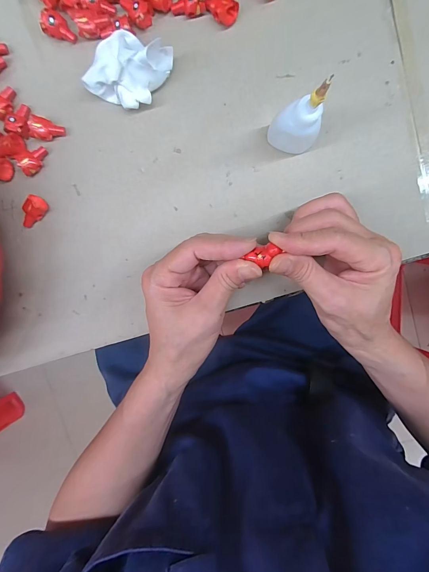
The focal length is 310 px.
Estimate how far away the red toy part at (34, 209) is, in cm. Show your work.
Edge pixels: (30, 194), (30, 228)
Physical size ≈ 2.8 cm
Size in pixels = 228 − 194 = 34 px
Depth = focal length × physical size ÷ size in pixels = 310 × 2.8 ÷ 34 = 25.5 cm
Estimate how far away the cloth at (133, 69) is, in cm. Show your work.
Edge pixels: (158, 39), (124, 109)
Physical size ≈ 5.9 cm
Size in pixels = √((158 − 124)² + (109 − 39)²) = 78 px
Depth = focal length × physical size ÷ size in pixels = 310 × 5.9 ÷ 78 = 23.4 cm
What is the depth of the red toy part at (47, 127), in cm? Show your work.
Edge pixels: (27, 122), (66, 135)
Physical size ≈ 3.3 cm
Size in pixels = √((66 − 27)² + (135 − 122)²) = 41 px
Depth = focal length × physical size ÷ size in pixels = 310 × 3.3 ÷ 41 = 25.0 cm
